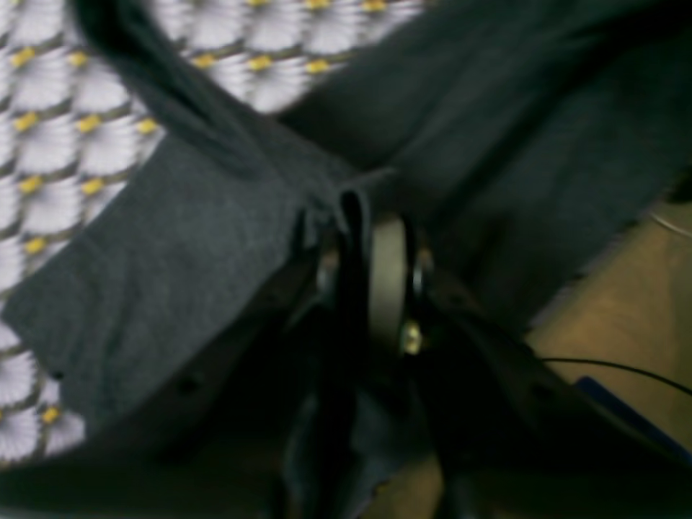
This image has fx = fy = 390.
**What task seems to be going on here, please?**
The gripper seems to be handling a piece of clothing or cloth, perhaps to fold it or straighten it out.

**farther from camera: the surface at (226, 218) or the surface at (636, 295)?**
the surface at (636, 295)

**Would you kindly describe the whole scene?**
A dark gripper reaches in from the bottom of the view towards a creased piece of dark grey fabric. The fabric lies over a surface with a repeating white, grey and yellow pattern. At the lower right there is a brownish surface with a thin black cable and a dark blue object, and the picture is rather blurry.

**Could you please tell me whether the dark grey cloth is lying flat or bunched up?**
It is partly spread out, but creased and bunched up near the gripper.

